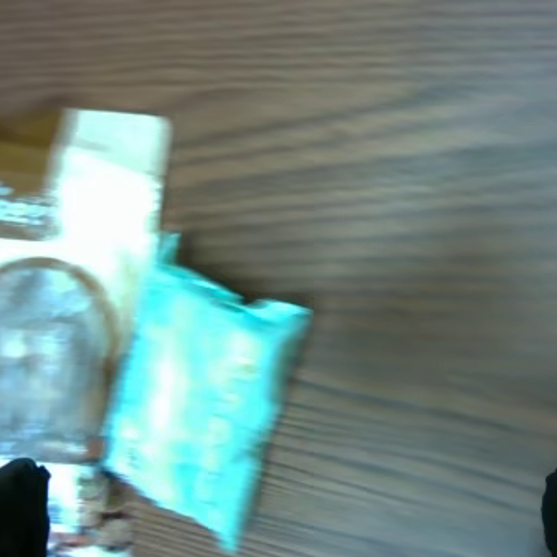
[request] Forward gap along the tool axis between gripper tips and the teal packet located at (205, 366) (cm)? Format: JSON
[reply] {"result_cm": 10.6}
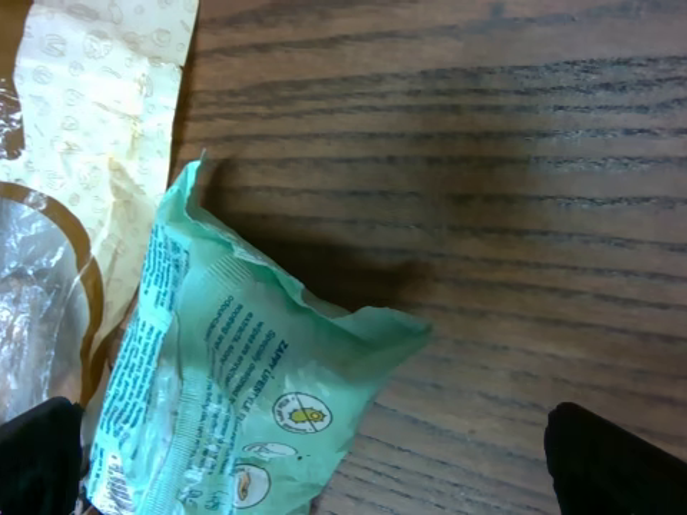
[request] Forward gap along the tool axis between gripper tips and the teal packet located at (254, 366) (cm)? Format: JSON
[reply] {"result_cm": 0.8}
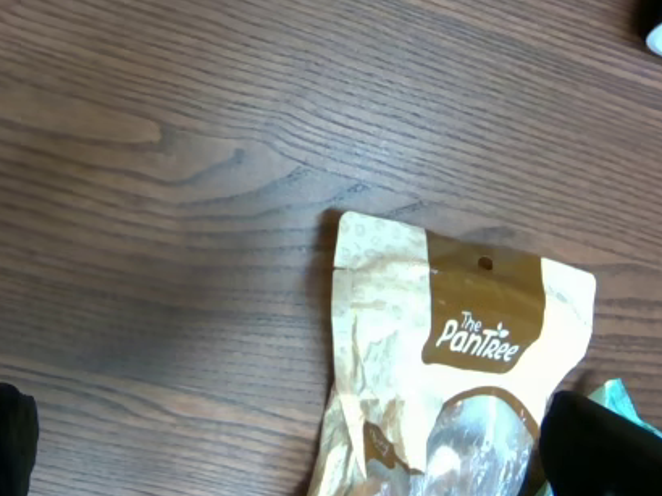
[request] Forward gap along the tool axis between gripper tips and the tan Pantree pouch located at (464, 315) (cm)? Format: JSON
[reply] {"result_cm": 12.4}
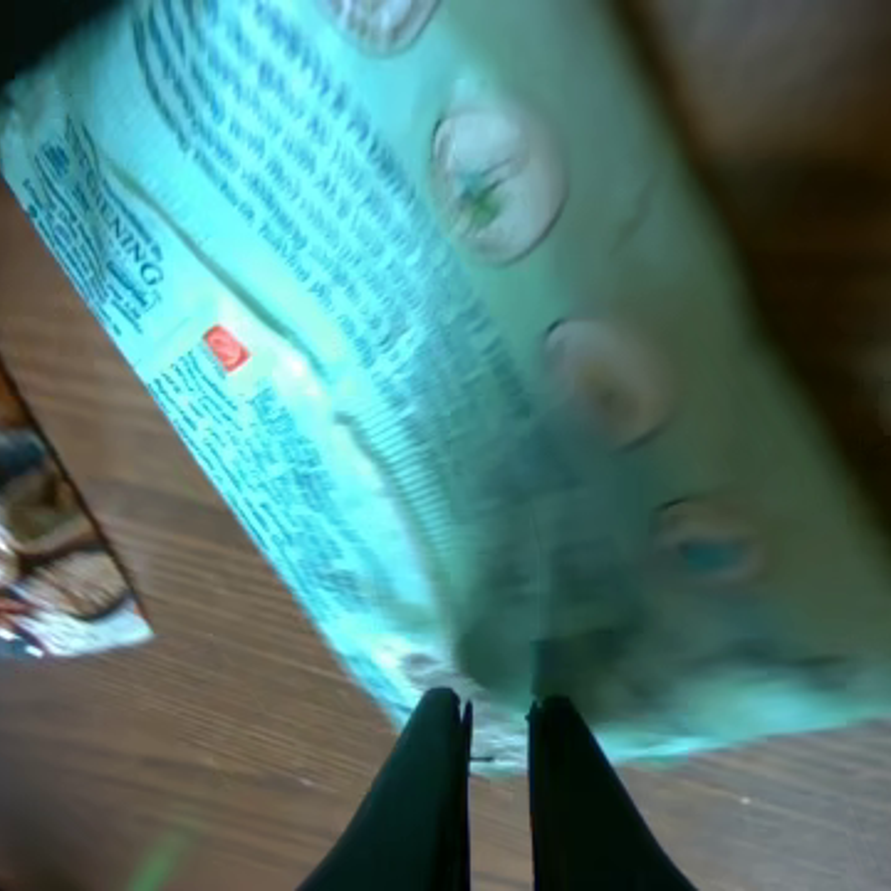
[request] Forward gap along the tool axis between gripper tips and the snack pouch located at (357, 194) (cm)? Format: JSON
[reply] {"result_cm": 2.3}
